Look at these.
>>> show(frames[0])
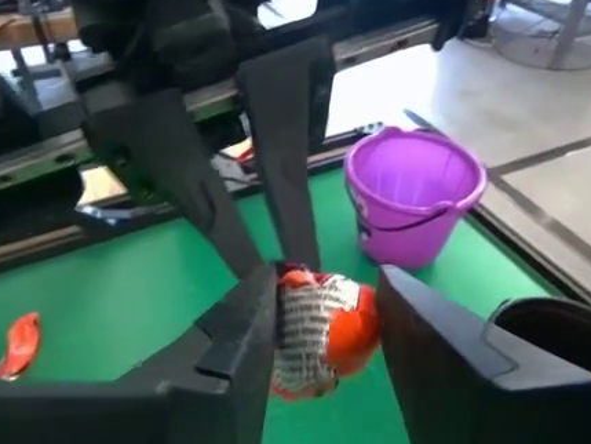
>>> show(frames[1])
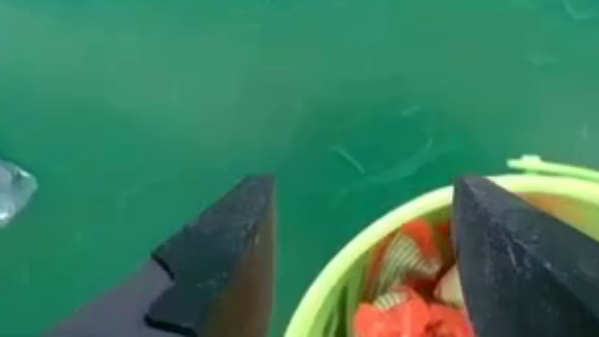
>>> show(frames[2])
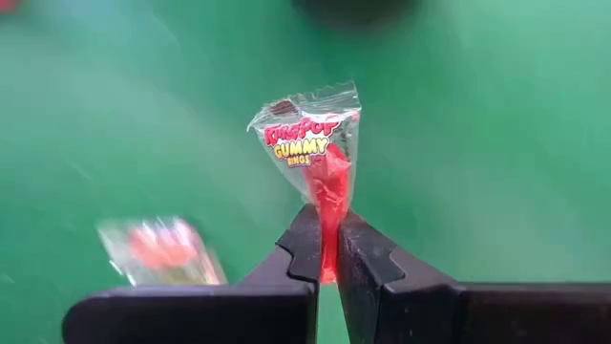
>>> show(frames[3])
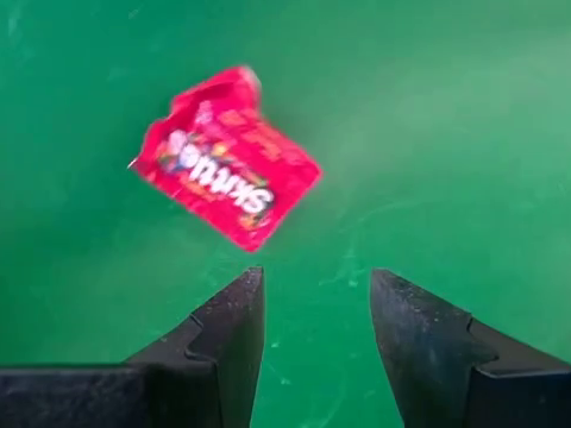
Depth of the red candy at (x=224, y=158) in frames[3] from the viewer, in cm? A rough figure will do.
19 centimetres.
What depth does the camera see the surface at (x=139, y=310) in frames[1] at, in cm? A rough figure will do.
7 centimetres.
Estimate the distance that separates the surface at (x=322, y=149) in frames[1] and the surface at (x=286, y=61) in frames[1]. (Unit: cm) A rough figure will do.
4 centimetres.
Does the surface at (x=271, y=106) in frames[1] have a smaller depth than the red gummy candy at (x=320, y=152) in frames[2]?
Nope.
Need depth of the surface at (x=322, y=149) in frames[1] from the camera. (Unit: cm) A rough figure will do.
30 centimetres.
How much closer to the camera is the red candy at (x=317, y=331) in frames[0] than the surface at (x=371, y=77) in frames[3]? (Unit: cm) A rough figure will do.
11 centimetres.
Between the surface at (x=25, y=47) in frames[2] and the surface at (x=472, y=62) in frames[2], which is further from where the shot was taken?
The surface at (x=25, y=47) in frames[2].
